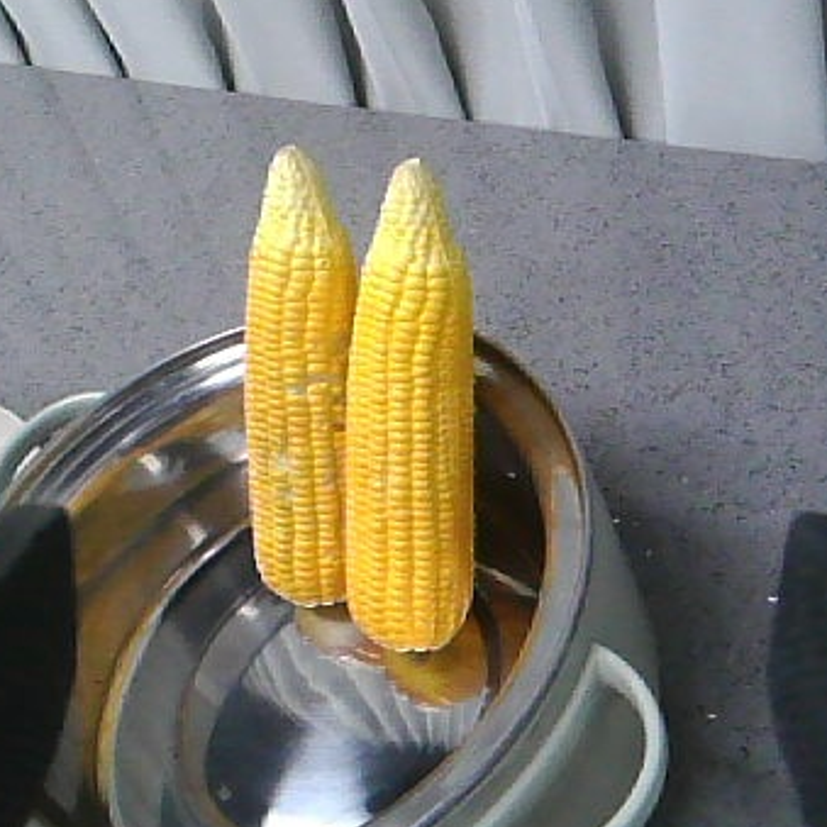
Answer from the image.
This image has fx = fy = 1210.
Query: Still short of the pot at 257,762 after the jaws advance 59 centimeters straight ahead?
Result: no
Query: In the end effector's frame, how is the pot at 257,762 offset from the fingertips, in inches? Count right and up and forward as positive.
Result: (-2.6, -10.4, 10.7)
